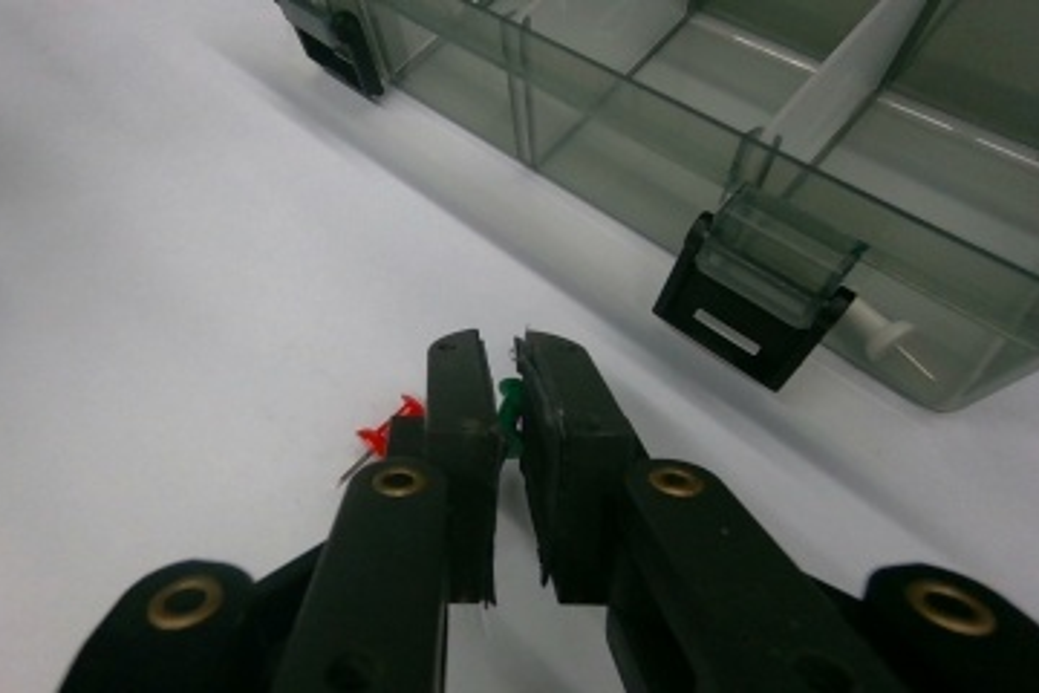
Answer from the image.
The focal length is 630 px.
If you measured straight from the black latch located at (754, 295) to the white pushpin located at (881, 333) with a ruler, what would you get? Round it.
0.02 m
Quick one: is the black latch located at (754, 295) under 0.01 m wide?
a. Yes
b. No
b
